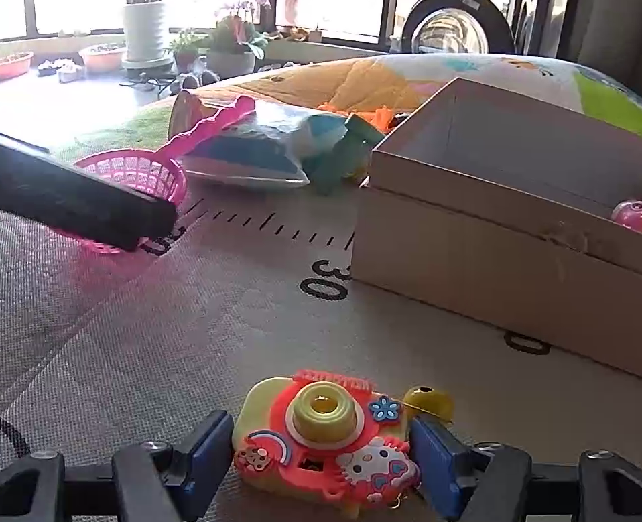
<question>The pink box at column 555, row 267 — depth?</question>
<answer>0.20 m</answer>
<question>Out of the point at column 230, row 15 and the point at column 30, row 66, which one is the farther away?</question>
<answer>the point at column 30, row 66</answer>
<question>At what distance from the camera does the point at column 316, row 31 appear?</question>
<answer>2.58 m</answer>
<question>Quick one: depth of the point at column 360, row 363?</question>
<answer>0.20 m</answer>
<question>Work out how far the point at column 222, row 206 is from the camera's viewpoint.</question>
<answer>0.30 m</answer>
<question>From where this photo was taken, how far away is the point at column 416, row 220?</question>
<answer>0.22 m</answer>
